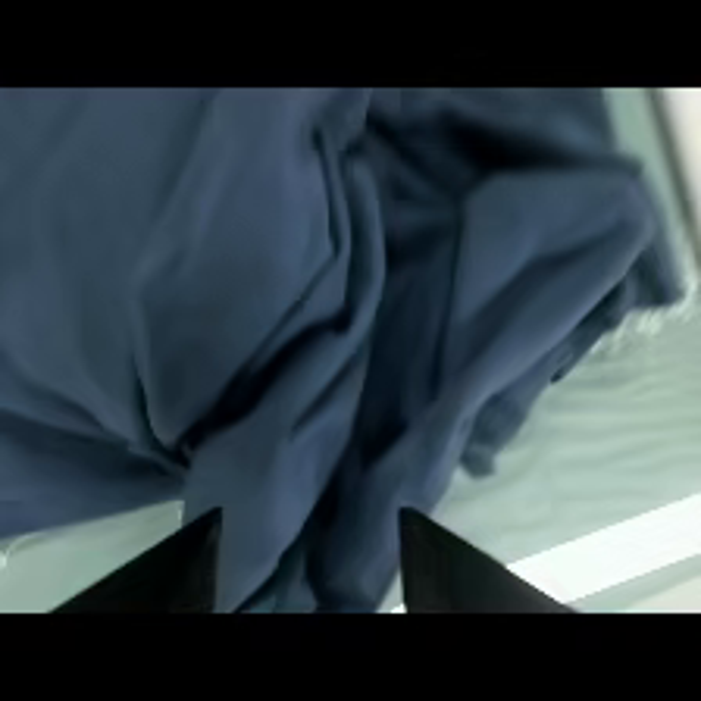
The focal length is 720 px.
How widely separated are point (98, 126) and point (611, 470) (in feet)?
0.91

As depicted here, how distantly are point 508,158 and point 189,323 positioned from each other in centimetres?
15.2

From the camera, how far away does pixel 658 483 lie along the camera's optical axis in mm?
352

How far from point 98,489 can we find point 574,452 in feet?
0.72

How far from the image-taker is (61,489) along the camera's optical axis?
297 millimetres

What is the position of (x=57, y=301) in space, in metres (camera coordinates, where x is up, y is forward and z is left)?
(0.034, 0.279, 0.096)

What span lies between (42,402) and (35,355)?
0.02 m

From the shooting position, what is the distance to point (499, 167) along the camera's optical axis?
306mm

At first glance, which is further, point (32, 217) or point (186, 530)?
point (32, 217)

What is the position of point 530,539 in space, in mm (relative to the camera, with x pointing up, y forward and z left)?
(-72, 344, -108)

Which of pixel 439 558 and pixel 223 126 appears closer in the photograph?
pixel 439 558

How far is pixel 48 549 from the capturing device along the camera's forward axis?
0.997 feet

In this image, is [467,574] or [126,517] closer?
[467,574]

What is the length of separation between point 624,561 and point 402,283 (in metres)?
0.18

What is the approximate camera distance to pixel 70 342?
28.1 cm

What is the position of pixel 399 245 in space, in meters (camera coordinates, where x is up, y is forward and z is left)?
(0.061, 0.304, -0.040)

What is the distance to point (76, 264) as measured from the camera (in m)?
0.28

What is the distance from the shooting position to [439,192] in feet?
1.00

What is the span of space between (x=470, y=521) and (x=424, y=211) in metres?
0.14

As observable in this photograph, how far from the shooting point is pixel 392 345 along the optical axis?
30.5cm

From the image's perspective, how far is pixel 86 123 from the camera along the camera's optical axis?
27.2cm
